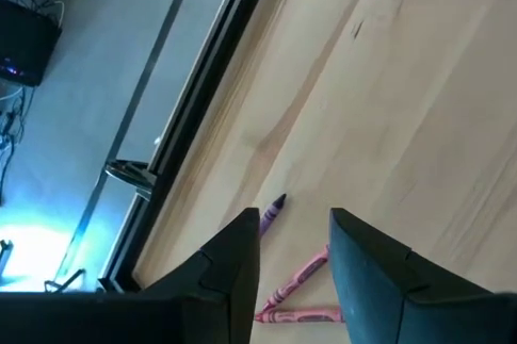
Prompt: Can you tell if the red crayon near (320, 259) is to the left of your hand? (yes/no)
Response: No

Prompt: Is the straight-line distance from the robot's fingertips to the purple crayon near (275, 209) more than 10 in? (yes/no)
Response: No

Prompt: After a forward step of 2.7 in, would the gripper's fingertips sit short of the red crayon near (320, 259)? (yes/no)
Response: Yes

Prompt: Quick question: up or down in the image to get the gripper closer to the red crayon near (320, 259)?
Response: down

